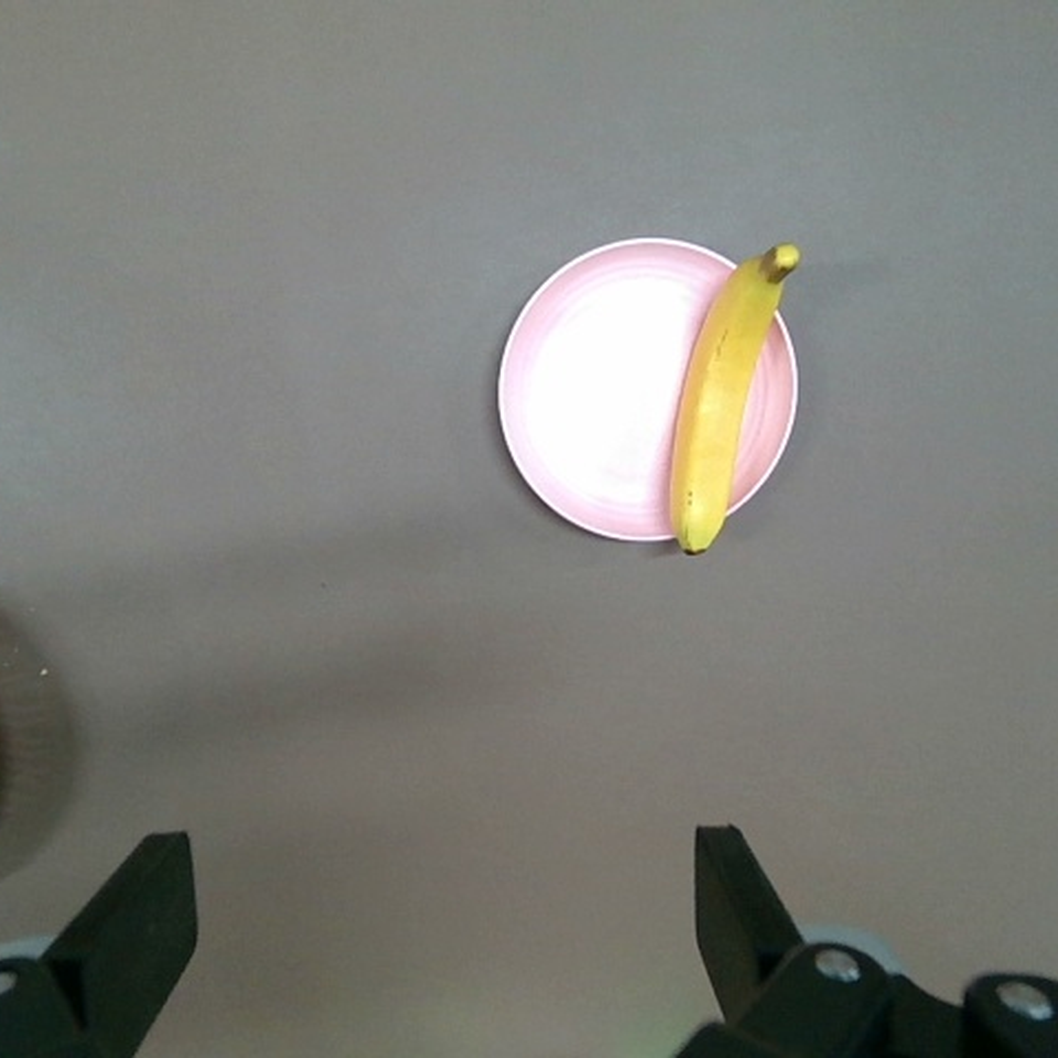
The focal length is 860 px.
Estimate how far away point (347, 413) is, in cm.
58.4
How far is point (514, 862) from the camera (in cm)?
63.6
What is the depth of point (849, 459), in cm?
58.9
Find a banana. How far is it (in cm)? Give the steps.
Location: (739, 320)
Edge pixels: (679, 538), (759, 259)
Span in pixels = sqrt((759 - 679)**2 + (538 - 259)**2) = 290 px
Real span ~ 17.5 cm
Distance = focal length * real span / span in pixels = 860 * 17.5 / 290 = 51.9 cm
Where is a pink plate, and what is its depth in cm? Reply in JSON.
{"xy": [600, 340], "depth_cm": 56.9}
